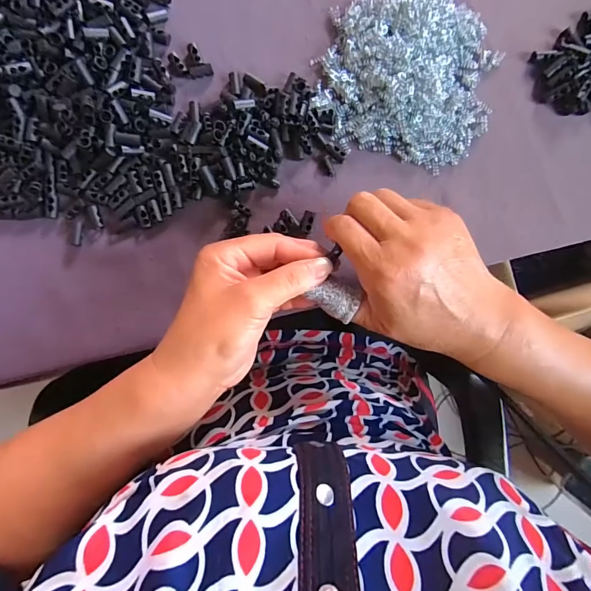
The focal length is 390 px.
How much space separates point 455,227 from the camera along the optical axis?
0.242 m

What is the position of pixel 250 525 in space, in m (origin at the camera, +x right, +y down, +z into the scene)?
(-0.022, 0.114, 0.200)

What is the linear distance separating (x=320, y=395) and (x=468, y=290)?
143 mm

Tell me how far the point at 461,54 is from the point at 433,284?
0.213 meters

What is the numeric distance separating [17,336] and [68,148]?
0.515ft

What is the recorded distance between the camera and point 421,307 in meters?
0.234

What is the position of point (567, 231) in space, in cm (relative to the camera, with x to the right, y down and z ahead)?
(23.2, -5.6, 32.5)

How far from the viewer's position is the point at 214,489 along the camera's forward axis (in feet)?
0.692

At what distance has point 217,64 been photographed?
306mm

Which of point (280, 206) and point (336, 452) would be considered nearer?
point (336, 452)

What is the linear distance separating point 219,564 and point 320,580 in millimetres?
48

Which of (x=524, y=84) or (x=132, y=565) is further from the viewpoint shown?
(x=524, y=84)

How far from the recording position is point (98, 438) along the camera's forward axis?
9.09 inches

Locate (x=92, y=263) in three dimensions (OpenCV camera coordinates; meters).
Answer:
(-0.164, -0.027, 0.311)

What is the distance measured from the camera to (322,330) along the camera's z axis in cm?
41.0

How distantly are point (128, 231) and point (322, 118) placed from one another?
18.1cm

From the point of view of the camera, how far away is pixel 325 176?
0.314m

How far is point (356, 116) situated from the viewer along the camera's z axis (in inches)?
12.01

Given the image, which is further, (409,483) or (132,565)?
(409,483)

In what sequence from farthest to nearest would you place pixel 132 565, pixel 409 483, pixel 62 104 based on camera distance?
pixel 62 104, pixel 409 483, pixel 132 565

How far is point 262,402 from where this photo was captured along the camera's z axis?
311 millimetres

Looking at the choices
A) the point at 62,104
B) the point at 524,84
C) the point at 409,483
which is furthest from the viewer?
the point at 524,84

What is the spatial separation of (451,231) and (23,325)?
334 millimetres
